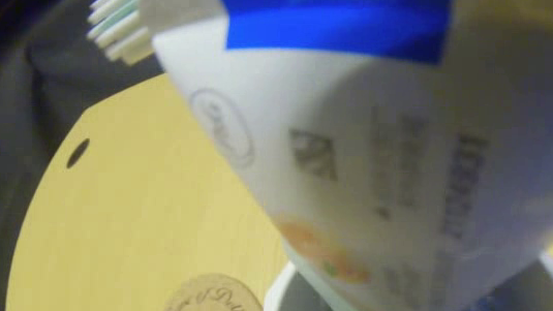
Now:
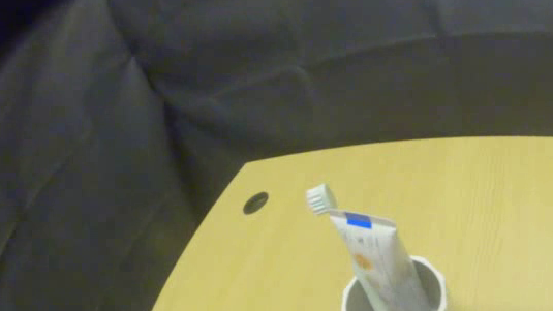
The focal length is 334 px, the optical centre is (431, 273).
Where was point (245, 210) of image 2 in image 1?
[69, 163]
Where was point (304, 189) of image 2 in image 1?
[121, 123]
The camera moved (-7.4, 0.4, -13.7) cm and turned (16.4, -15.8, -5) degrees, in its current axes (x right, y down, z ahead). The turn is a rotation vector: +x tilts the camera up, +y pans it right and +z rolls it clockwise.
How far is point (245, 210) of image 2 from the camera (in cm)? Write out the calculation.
Same point in image 1: (69, 163)
Lens distortion: too large to triangulate
Depth: about 51.6 cm
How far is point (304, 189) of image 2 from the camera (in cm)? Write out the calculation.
Same point in image 1: (121, 123)
Lens distortion: too large to triangulate
Depth: about 50.8 cm
